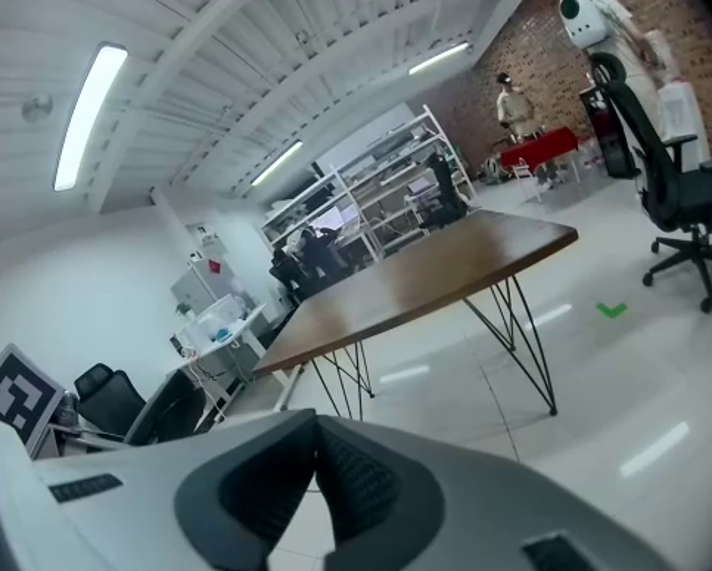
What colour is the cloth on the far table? Red
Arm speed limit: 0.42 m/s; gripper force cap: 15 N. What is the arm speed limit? 0.42 m/s
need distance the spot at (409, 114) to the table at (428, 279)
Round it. It's about 7.6 m.
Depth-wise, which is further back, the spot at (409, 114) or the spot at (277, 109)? The spot at (409, 114) is the farther one.
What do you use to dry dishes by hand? A tea towel
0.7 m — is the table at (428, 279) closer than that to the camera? yes
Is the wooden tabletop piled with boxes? No, it's bare.
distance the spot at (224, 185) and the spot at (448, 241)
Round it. About 4.2 m, straight-line.
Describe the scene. A bright workshop or office space is seen at a tilt, with a long wooden table on thin metal legs in the middle of a shiny pale floor. White shelving and desks stand behind it, with office chairs around the room. A brick wall and a cloth-covered table are at the far right.
